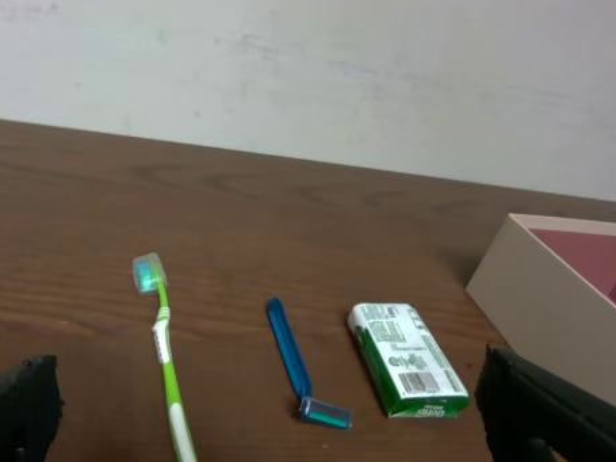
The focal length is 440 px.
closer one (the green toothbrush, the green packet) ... the green packet
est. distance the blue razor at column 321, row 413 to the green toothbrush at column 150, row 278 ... 0.162 meters
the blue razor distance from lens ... 0.273 meters
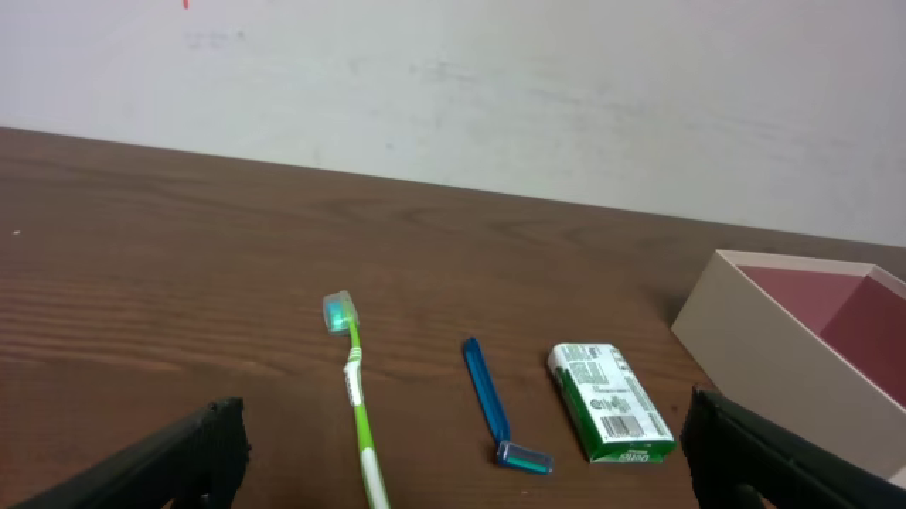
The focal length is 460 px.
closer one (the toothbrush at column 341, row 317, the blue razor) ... the blue razor
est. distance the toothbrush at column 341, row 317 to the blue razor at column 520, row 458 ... 0.162 meters
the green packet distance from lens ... 0.288 meters
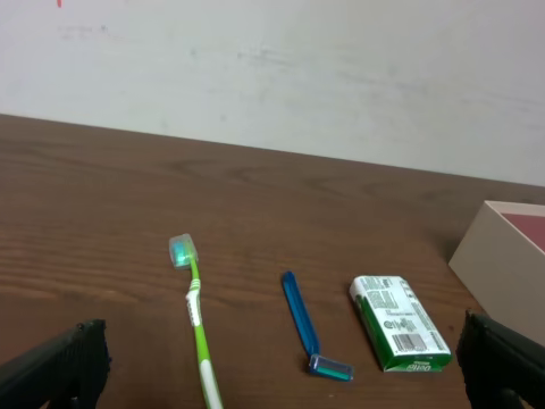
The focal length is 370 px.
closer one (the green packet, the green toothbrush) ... the green packet
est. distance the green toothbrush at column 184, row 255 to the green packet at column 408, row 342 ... 0.207 meters
